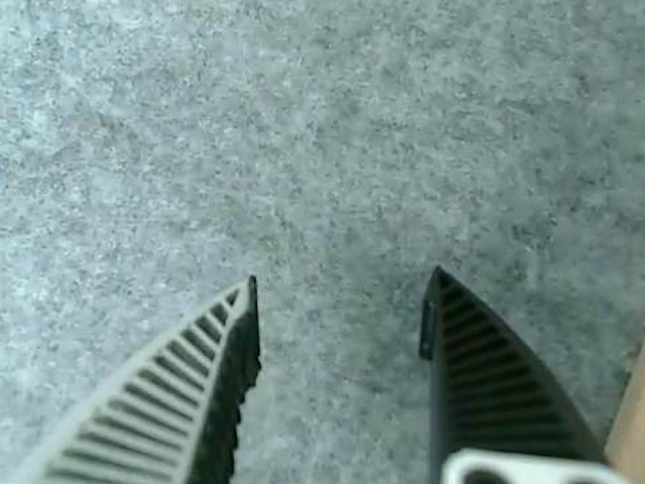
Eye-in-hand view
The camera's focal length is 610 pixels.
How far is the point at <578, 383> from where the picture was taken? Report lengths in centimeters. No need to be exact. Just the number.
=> 19
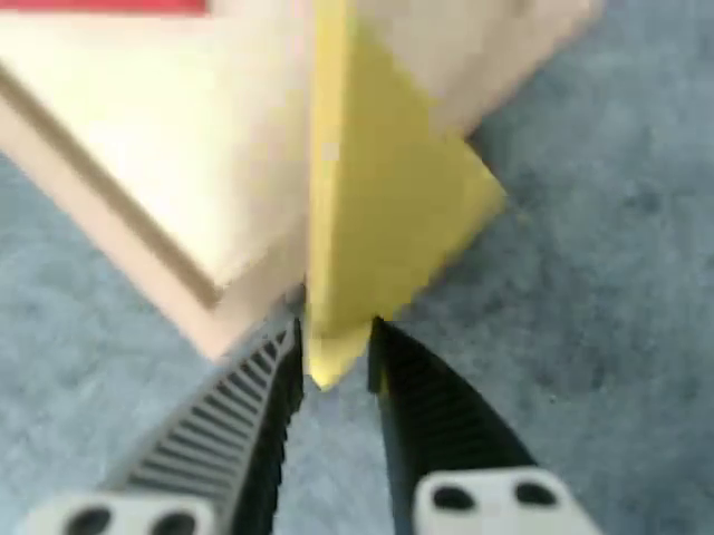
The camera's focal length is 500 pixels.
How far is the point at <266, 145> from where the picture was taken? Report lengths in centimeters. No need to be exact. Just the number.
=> 13
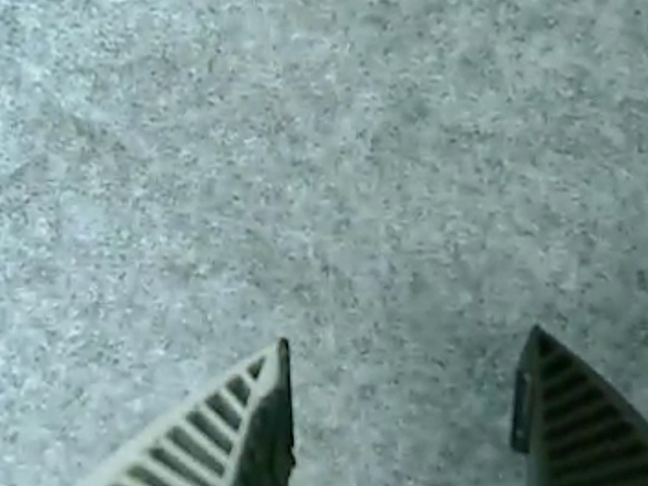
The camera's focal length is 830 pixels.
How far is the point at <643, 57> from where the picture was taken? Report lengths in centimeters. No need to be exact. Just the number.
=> 20
